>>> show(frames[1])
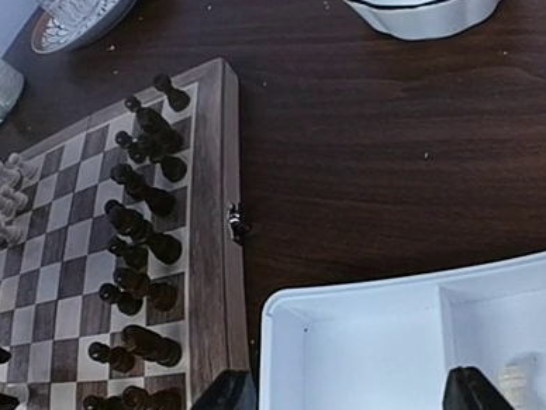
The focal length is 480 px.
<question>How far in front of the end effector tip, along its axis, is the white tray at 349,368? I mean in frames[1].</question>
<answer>About 9.5 cm along the axis.</answer>
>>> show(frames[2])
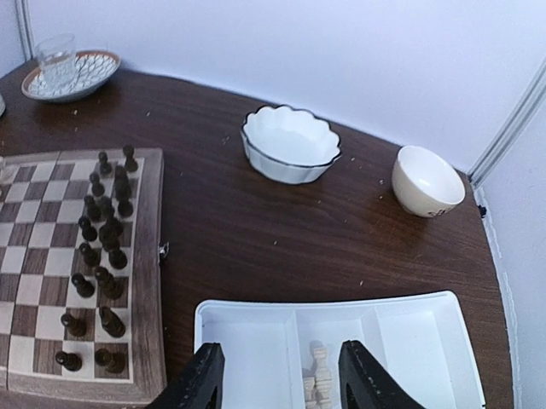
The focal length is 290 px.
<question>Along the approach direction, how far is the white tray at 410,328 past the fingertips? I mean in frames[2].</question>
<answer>13.4 cm forward.</answer>
